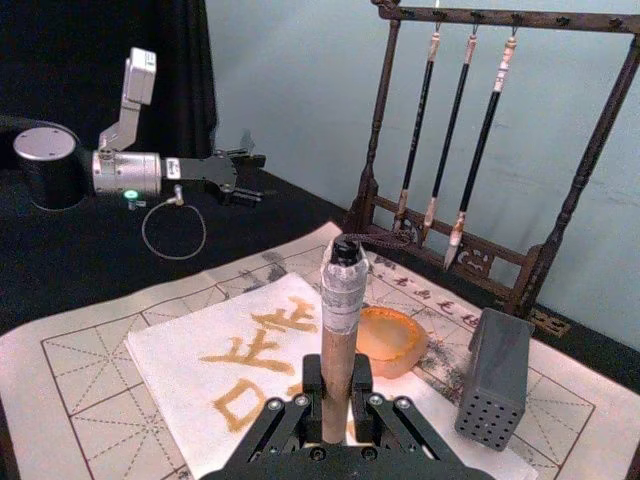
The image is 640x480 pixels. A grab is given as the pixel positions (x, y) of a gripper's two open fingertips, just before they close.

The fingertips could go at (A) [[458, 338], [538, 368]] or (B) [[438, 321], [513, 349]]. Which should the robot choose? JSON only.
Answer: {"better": "A", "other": "finger_hits_object"}

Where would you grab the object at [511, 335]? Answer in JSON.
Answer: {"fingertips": [[459, 361], [531, 390]]}

